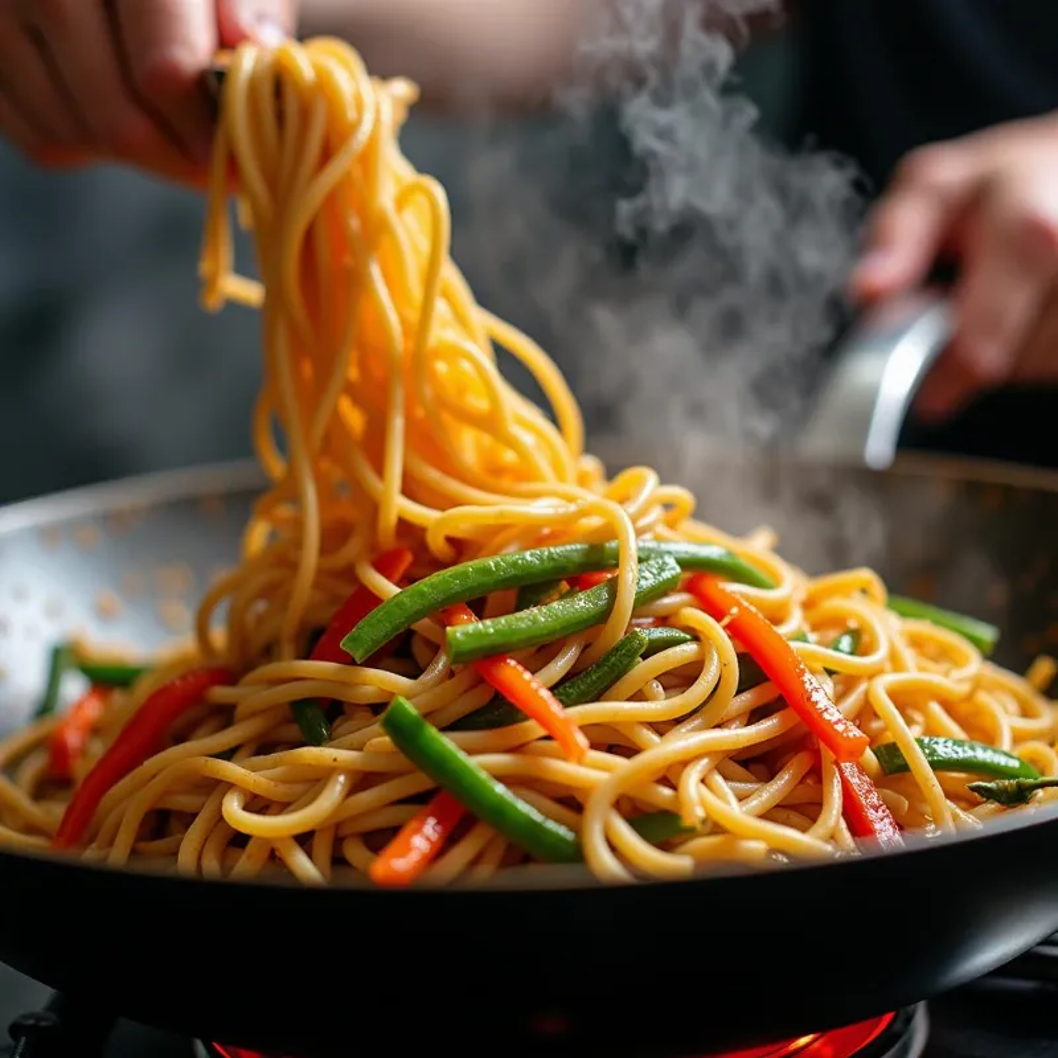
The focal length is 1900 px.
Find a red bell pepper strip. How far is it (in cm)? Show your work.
Location: (782, 668)
Opposite edges: (697, 574), (860, 757)
Size in the image = √((860 - 697)² + (757 - 574)²) = 245 px
True size ≈ 5.2 cm
Distance = focal length × true size / size in the image = 1900 × 5.2 / 245 = 40.3 cm
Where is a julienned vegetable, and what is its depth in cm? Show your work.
Location: (524, 575)
Opposite edges: (349, 631), (730, 552)
Size in the image = √((730 - 349)² + (631 - 552)²) = 389 px
True size ≈ 8.2 cm
Distance = focal length × true size / size in the image = 1900 × 8.2 / 389 = 40.1 cm
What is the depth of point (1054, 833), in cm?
34.1
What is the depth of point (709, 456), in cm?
56.3
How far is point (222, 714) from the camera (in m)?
0.433
